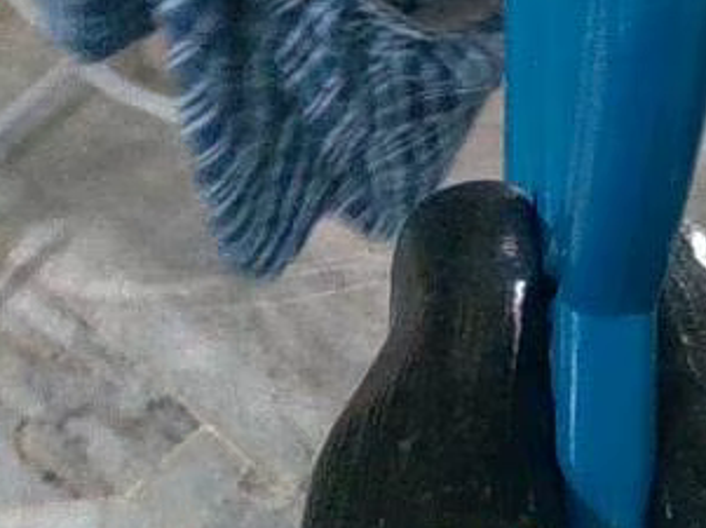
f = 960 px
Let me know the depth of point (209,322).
Roughly 36.9 inches.
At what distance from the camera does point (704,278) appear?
Roughly 2.9 inches.
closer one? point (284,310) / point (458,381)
Point (458,381).
